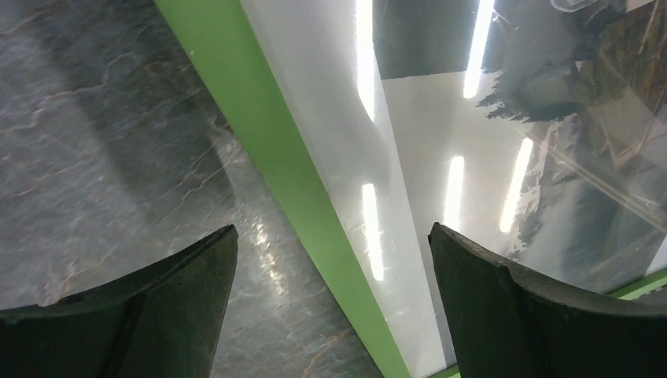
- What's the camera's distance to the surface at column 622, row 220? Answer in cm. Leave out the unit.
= 27.3
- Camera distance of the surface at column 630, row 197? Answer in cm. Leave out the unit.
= 25.5
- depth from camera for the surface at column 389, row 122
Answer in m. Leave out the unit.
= 0.155
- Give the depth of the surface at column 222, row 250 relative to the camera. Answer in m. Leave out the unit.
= 0.128
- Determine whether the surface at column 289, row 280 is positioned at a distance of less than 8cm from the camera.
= no
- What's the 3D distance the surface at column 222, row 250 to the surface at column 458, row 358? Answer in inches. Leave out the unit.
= 3.7
